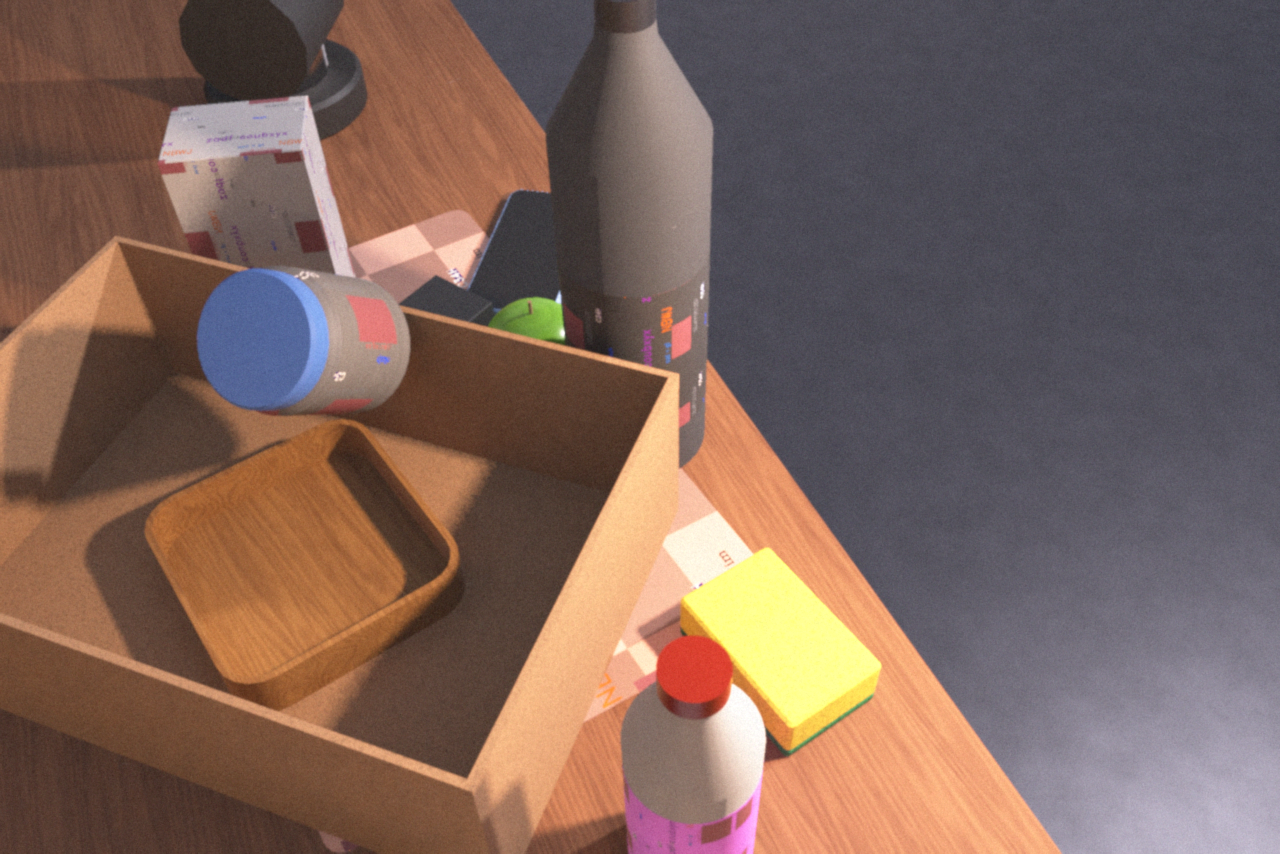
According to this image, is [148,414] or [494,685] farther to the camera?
[148,414]

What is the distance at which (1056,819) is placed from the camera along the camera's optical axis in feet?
4.652

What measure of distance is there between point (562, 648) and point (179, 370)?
415 mm

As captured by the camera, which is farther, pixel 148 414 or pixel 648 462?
pixel 148 414

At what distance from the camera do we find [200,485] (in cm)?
71.0

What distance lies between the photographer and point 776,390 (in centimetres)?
192.2

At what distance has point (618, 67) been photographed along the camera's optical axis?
1.844 feet

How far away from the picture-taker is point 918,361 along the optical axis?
1.961 metres

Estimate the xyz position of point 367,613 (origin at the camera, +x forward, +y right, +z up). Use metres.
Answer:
(0.678, -0.159, -0.109)

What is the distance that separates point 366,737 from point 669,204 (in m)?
0.327

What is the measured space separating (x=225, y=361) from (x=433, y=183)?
0.407 metres

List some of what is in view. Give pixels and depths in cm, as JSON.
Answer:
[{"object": "sponge", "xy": [782, 649], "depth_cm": 62.3}, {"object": "tray", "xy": [305, 562], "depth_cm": 70.4}]

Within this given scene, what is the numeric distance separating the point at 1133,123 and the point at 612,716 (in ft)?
7.273

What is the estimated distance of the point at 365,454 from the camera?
2.487ft

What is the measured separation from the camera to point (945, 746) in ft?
2.036

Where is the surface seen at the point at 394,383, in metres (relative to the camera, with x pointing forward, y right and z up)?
(0.672, -0.142, 0.025)

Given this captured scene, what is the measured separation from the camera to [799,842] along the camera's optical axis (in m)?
0.587

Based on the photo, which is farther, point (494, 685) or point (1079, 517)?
point (1079, 517)
